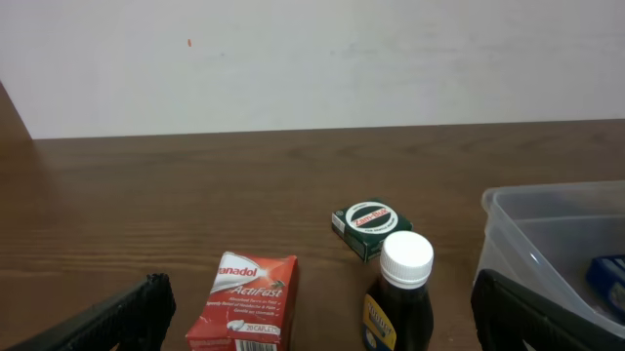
toward the small green box near (x=365, y=220), the camera-relative depth direction for the bottle: farther
In this shot, the vertical image direction of the bottle with respect to the white cap near (x=406, y=257) is down.
The bottle is the target; the vertical direction the small green box near (x=365, y=220) needs to travel in the image is down.
Pushing the white cap near (x=406, y=257) to the small green box near (x=365, y=220) moves it, in depth from the camera, farther
